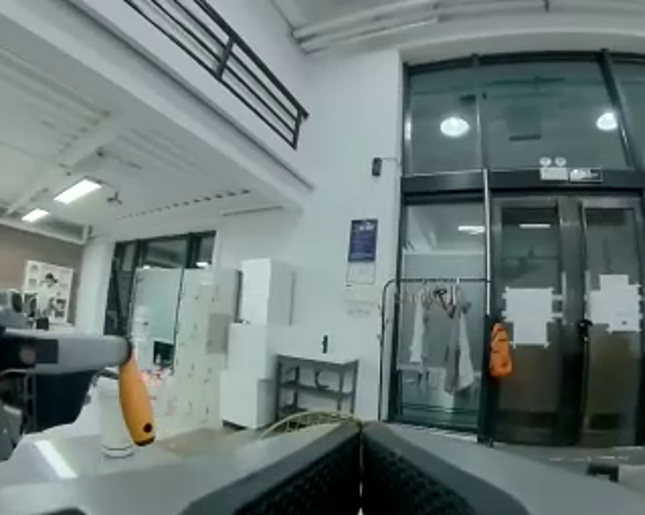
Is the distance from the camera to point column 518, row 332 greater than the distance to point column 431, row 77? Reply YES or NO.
NO.
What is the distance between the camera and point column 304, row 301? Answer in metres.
3.22m.
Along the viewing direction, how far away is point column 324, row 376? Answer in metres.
2.82m.
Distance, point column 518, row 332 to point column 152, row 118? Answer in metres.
3.45m.
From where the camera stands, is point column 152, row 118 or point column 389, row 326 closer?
Point column 152, row 118.
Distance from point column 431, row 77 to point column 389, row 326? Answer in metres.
3.18m.
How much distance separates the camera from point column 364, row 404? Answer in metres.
2.67m.
